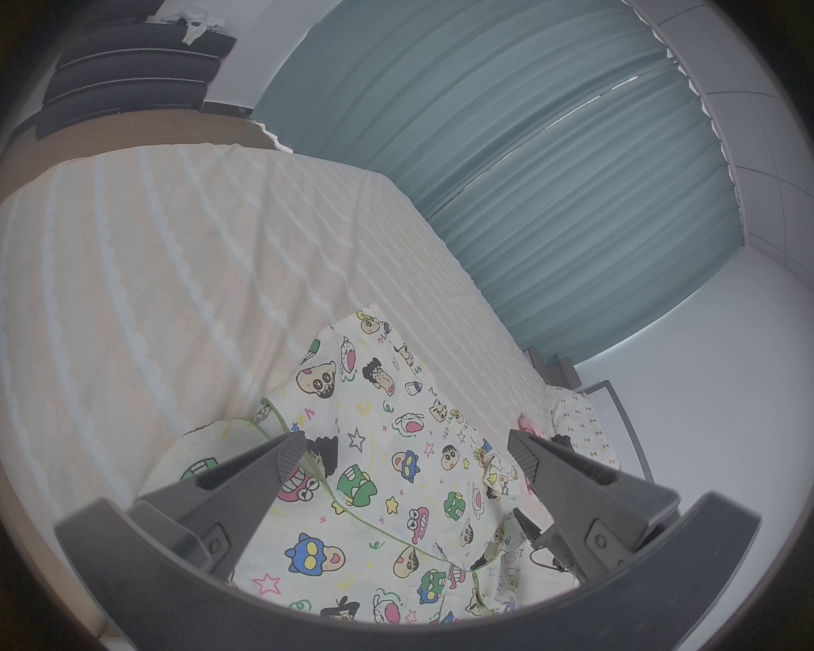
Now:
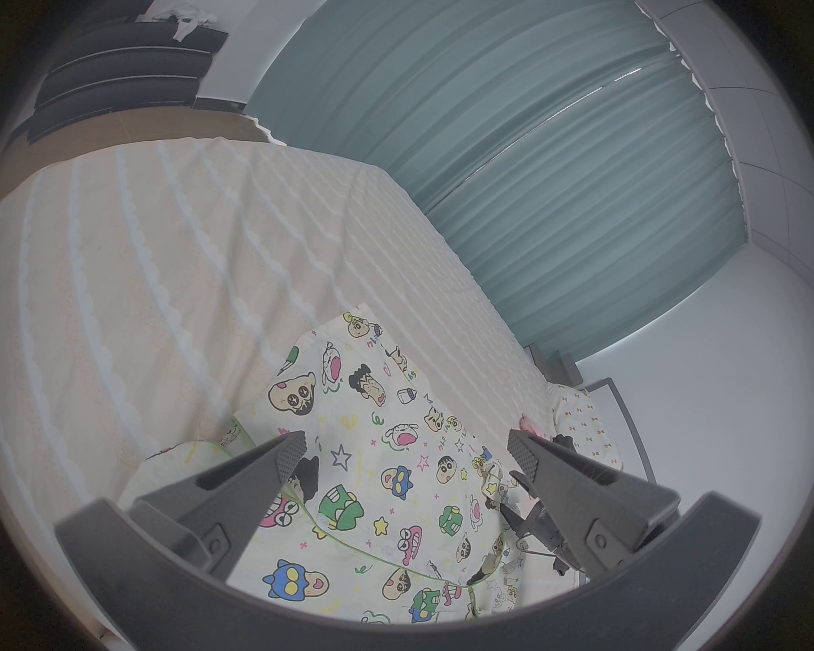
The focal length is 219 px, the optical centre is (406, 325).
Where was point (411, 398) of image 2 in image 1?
[417, 390]
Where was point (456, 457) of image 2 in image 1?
[458, 447]
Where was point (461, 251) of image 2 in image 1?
[462, 256]
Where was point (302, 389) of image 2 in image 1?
[325, 375]
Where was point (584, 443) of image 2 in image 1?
[583, 444]
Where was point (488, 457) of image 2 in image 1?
[488, 448]
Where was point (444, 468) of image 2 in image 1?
[448, 456]
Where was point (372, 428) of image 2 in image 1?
[383, 415]
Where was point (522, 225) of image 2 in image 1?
[521, 231]
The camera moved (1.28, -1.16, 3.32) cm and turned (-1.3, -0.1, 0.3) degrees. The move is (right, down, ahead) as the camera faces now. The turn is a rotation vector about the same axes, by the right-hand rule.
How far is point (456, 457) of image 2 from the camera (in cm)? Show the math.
Same point in image 1: (458, 447)
Lens distortion: too large to triangulate
Estimated depth ~ 33.8 cm
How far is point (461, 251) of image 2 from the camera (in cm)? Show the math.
Same point in image 1: (462, 256)
Lens distortion: small
Corrected for the turn = (462, 256) rotated by (1.3, 0.1, -0.3) degrees = (462, 250)
Shift in x = 462 - 461 = 1 px, too small to triangulate
Estimated depth ~ 133.1 cm
